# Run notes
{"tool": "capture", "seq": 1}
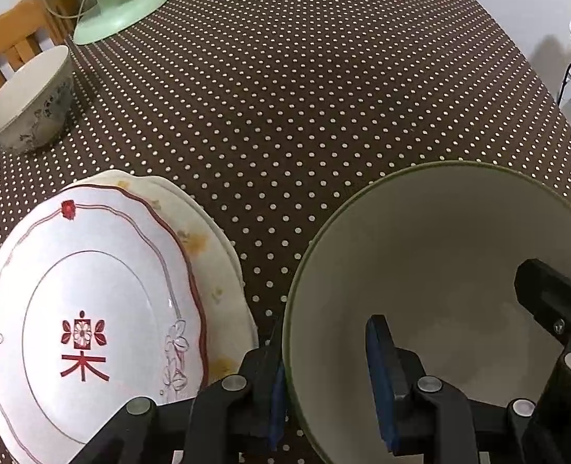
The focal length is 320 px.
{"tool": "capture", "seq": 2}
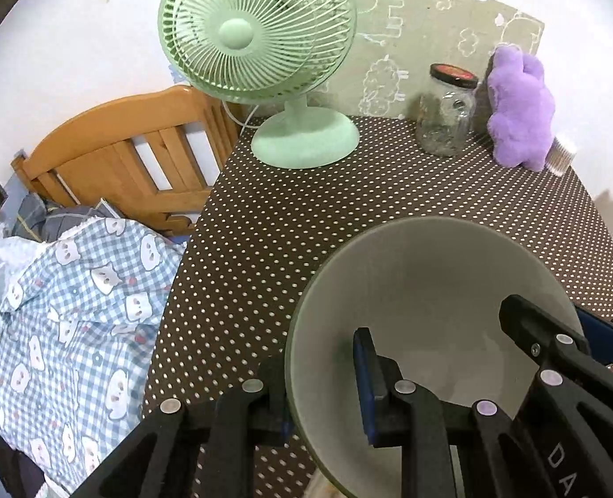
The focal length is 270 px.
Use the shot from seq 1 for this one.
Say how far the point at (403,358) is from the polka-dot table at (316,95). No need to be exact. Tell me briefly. 9 in or so.
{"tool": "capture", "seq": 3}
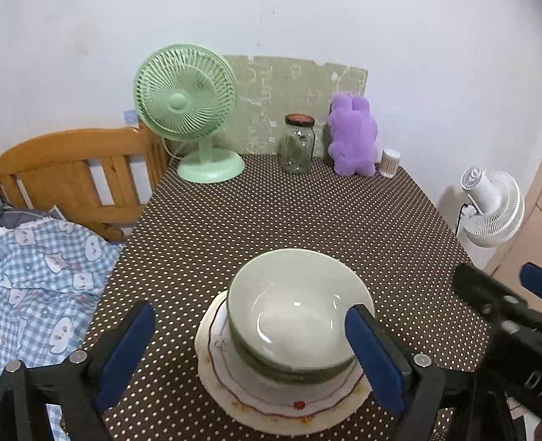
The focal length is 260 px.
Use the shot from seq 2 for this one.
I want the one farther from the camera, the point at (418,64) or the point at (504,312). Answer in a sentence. The point at (418,64) lies farther out.
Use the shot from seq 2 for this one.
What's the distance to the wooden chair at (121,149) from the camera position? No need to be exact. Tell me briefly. About 21 in.
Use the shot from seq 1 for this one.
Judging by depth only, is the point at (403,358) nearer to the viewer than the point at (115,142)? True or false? true
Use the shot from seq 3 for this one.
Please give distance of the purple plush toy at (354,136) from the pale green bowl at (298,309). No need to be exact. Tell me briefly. Around 20 in.
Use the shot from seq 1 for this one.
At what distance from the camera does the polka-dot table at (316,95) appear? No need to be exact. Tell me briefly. 10 in, roughly.
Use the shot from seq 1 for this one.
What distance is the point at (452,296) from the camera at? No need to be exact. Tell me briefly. Depth: 5 in.
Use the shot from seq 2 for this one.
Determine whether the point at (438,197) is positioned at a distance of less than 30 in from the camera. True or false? true
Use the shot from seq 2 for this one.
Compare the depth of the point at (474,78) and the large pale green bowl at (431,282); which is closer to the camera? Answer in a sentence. That's the large pale green bowl at (431,282).
